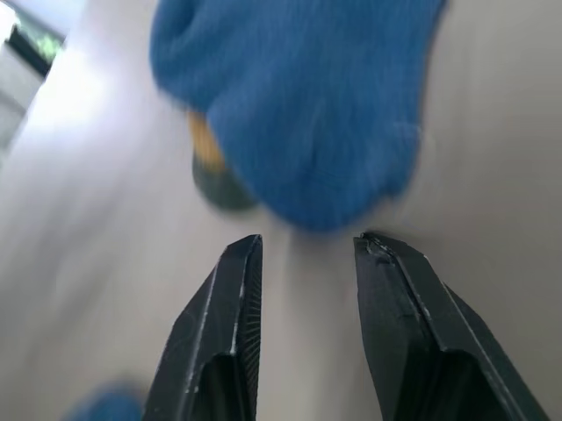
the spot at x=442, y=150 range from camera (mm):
97
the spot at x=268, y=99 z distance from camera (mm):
104
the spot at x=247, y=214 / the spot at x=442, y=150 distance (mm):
74
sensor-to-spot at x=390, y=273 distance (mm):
71
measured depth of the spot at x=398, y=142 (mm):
99
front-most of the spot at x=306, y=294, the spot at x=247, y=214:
spot at x=306, y=294
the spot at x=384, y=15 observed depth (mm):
105
